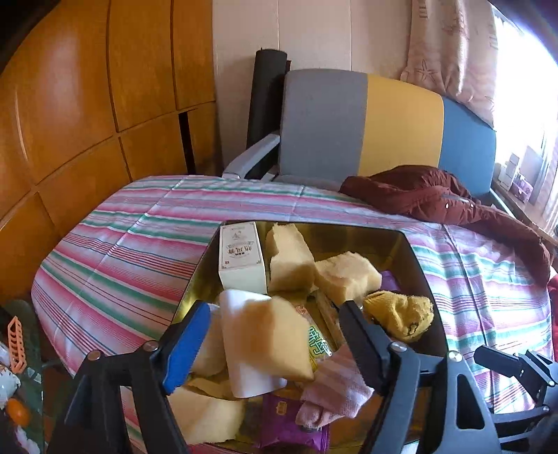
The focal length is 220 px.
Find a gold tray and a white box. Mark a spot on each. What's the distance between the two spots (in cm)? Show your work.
Gold tray: pixel (412, 259), depth ≈ 24.4 cm
White box: pixel (240, 255), depth ≈ 25.0 cm
Offset in the image plane ≈ 22.4 cm
Depth offset = 25.0 − 24.4 = 0.6 cm
Total distance = √(offset in the image plane² + depth offset²) = √(22.4² + 0.6²) = 22.4 cm
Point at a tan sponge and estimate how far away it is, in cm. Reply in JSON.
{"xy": [275, 335], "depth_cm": 14.0}
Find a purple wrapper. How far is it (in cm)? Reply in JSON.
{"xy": [289, 424], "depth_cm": 13.3}
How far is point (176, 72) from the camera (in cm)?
71.3
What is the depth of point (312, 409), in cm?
13.1
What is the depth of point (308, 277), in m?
0.257
